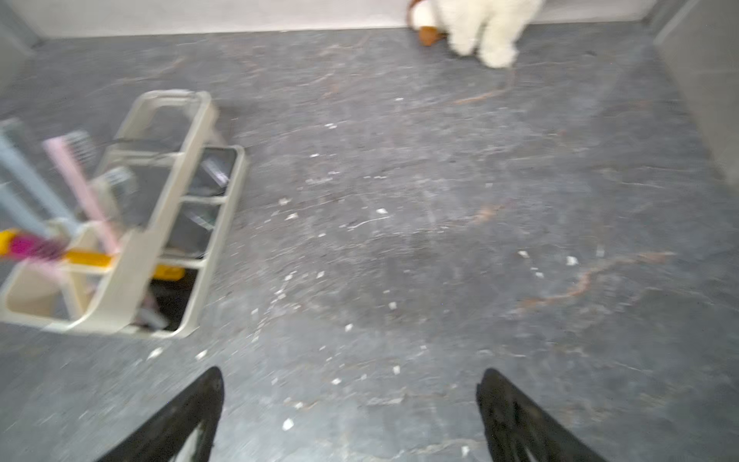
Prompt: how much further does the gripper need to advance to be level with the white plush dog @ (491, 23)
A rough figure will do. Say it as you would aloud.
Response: Thirty-six centimetres

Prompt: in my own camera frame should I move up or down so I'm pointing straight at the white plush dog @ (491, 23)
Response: Up

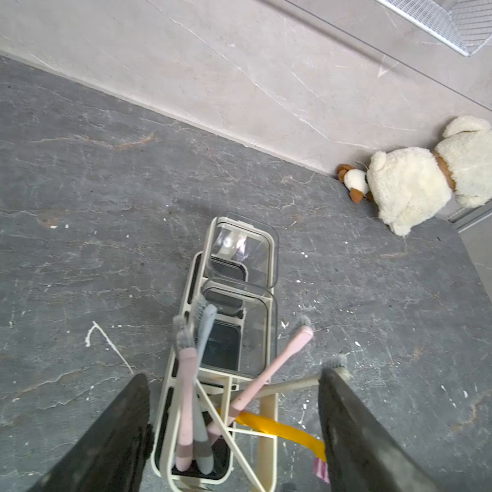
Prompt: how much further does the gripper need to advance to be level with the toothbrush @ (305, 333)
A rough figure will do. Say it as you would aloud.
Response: Eight centimetres

